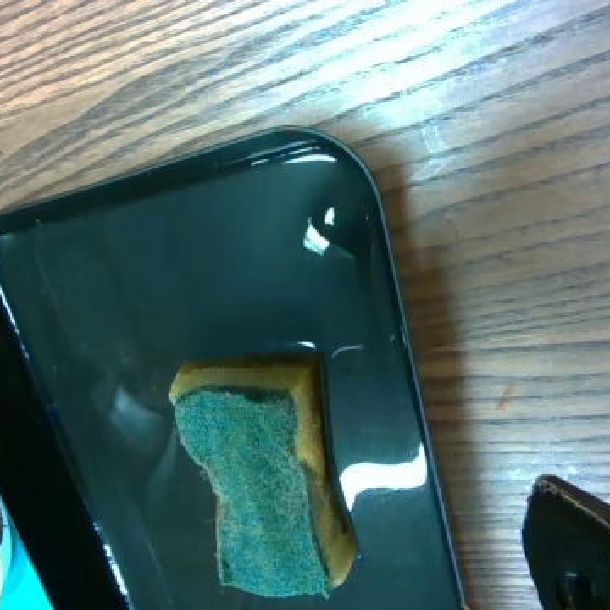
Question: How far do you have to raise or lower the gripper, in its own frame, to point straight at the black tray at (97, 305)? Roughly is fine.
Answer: 0.03 m down

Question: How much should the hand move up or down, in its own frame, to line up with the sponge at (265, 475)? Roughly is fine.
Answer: 0.07 m down

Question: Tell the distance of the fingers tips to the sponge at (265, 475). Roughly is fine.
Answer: 0.11 m

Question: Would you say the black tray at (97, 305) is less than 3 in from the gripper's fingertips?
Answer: No

